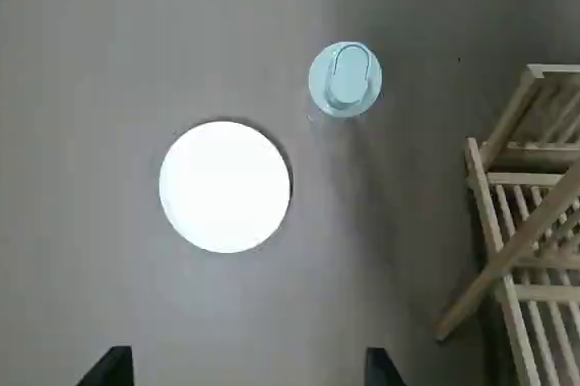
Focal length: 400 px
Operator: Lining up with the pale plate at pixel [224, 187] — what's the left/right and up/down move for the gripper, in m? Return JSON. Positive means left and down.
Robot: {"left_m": 0.066, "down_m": -0.053}
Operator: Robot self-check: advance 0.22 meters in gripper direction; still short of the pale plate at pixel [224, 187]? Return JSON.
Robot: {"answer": true}
